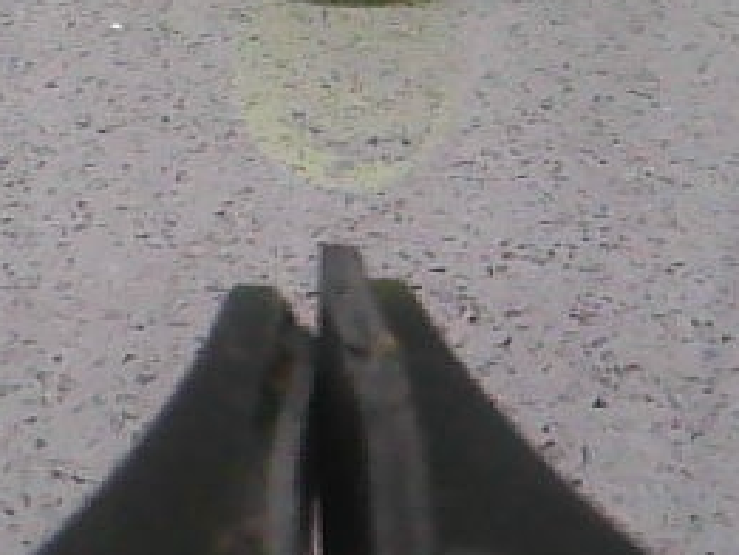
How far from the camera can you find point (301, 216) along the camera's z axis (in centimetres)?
28.0

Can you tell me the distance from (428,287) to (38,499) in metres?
0.083

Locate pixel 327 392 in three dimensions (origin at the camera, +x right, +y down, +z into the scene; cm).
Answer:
(-0.3, 0.9, 11.6)

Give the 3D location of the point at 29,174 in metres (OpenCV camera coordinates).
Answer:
(-0.072, -0.022, 0.292)

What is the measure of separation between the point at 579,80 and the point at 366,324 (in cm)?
23.5

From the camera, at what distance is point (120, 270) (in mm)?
263

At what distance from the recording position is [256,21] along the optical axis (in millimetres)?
358

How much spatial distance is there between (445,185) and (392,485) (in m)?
0.206

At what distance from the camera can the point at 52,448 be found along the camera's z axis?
22.3cm

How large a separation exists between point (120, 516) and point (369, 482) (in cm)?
1.8

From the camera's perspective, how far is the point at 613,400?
0.774ft

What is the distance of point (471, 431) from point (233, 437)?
16mm

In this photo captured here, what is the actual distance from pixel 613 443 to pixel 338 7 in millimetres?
177

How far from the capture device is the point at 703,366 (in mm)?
244

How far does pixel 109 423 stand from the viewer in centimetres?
22.8

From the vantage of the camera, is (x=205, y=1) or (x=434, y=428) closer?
(x=434, y=428)

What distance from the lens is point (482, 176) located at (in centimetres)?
29.5

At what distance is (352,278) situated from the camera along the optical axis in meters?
0.120

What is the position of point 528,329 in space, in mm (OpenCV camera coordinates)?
(28, 9, 251)
